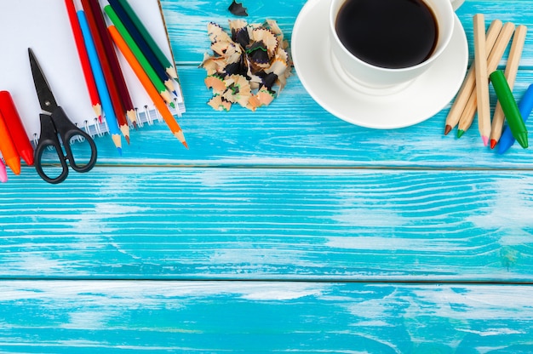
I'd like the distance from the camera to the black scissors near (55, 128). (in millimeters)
Looks like 657 millimeters.
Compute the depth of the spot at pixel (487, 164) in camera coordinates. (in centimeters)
The depth is 68.8 centimeters.
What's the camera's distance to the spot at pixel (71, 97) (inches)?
It's about 26.3 inches away.
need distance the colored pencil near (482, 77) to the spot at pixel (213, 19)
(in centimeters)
roughly 24.8 centimeters
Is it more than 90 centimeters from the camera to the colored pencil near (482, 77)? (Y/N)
N.
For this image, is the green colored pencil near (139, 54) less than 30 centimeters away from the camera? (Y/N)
N.
